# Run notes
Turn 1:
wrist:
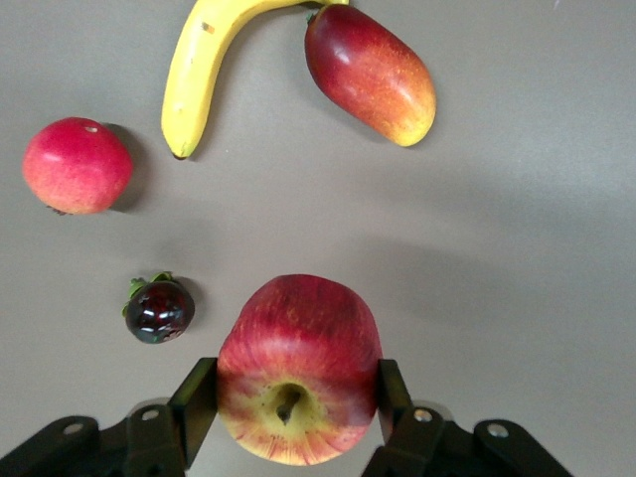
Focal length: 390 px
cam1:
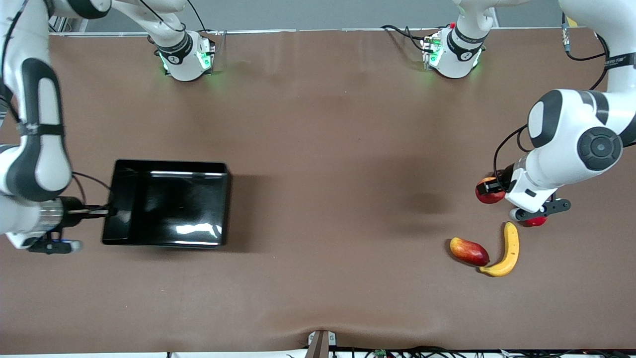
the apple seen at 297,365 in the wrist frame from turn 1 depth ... 13.0cm
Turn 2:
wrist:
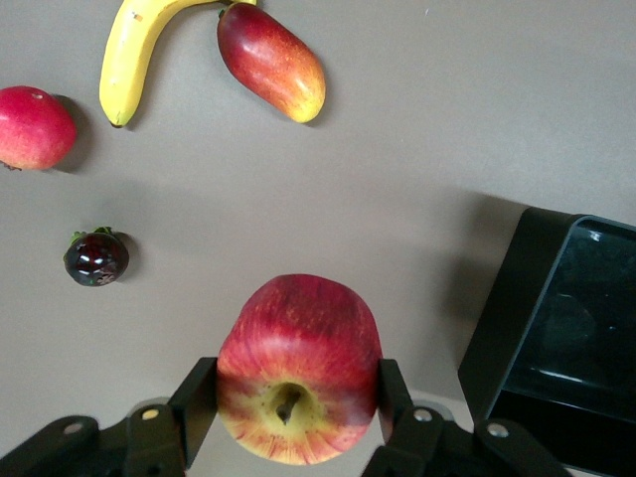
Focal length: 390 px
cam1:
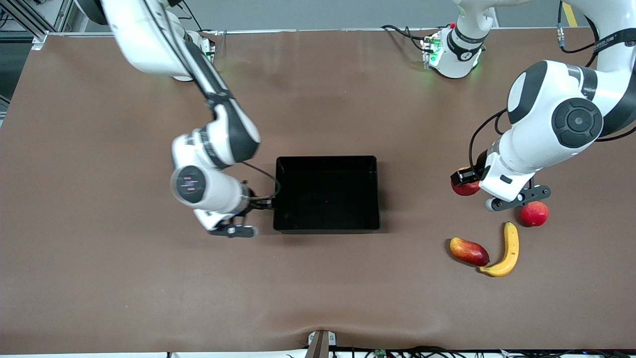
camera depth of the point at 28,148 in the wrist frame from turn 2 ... 36.1cm
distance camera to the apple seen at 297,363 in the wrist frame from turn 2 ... 13.0cm
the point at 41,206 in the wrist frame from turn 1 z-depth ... 37.5cm
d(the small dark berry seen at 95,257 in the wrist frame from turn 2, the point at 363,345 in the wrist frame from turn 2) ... 36.6cm
